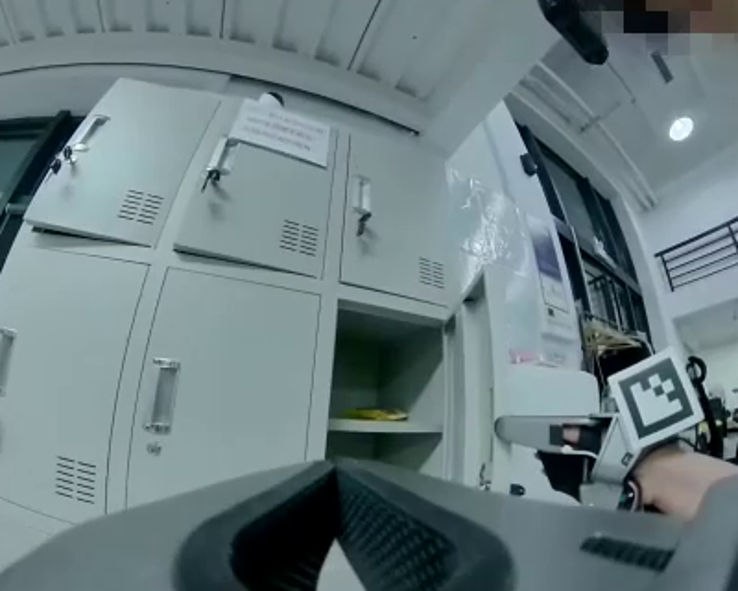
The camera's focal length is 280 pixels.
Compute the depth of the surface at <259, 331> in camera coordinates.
0.410 m
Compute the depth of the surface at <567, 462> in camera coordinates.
0.243 m
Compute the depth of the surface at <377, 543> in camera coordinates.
0.071 m
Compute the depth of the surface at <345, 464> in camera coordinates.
0.095 m
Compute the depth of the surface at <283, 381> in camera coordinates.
0.399 m
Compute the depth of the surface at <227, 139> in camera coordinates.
0.488 m
